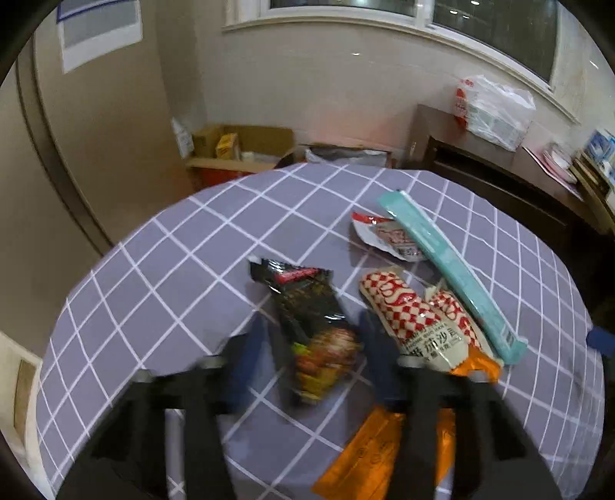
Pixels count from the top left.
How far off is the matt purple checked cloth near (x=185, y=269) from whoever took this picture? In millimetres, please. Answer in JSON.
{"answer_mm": 147}

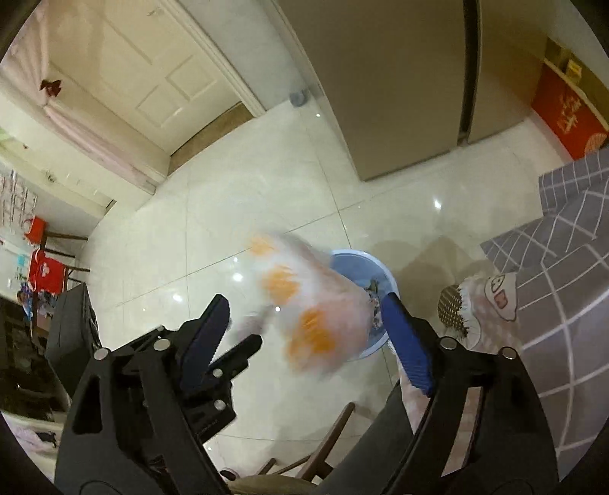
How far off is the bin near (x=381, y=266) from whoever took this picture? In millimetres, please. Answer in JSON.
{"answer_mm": 484}

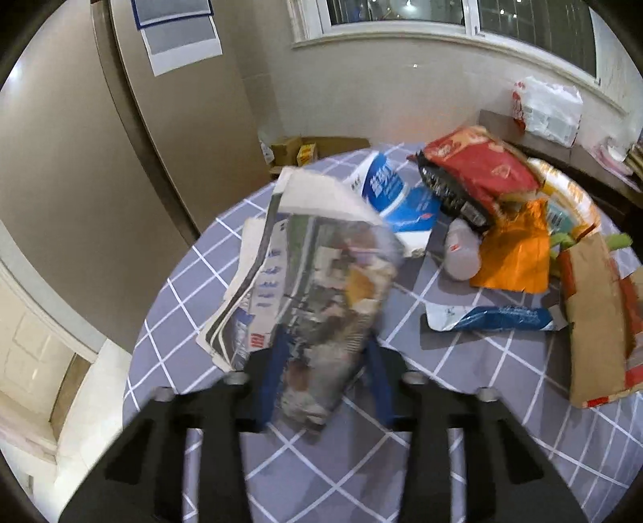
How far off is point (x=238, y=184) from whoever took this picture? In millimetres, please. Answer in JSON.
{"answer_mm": 878}

